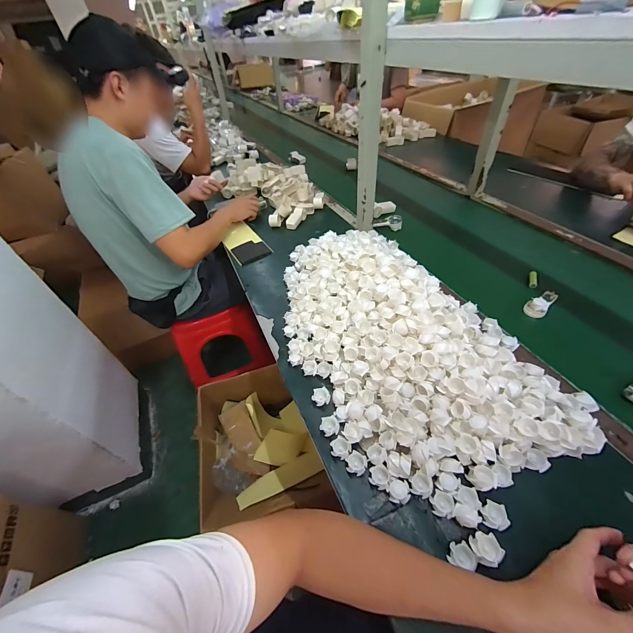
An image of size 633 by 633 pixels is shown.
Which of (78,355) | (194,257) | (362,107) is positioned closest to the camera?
(362,107)

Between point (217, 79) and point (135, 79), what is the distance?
1.84 metres

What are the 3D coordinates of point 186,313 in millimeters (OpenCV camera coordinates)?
(-473, -11, 1040)

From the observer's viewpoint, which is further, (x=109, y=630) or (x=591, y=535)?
(x=591, y=535)

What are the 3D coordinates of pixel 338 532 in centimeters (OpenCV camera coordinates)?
(2.6, 26.4, 35.0)

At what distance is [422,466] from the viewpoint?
41.8cm

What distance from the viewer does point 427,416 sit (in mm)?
451

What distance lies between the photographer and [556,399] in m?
0.46

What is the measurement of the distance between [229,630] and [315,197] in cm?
107.2

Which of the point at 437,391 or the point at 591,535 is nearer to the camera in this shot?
the point at 591,535

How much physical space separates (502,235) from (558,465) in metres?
0.71

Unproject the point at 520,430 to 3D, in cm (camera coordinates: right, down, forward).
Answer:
(28.6, 16.0, 40.8)

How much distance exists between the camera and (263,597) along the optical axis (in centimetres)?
29.8

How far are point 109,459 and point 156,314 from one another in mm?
513

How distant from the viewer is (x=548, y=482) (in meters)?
0.44

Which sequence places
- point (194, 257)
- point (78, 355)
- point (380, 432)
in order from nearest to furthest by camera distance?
1. point (380, 432)
2. point (194, 257)
3. point (78, 355)

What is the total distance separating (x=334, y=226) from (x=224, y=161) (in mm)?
946

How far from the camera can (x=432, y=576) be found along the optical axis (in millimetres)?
323

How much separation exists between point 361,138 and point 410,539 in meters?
0.83

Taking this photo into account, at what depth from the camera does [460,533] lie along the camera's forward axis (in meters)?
0.38

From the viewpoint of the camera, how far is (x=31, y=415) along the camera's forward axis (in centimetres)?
72.4

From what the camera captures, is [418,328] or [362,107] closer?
[418,328]

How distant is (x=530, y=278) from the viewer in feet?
2.28
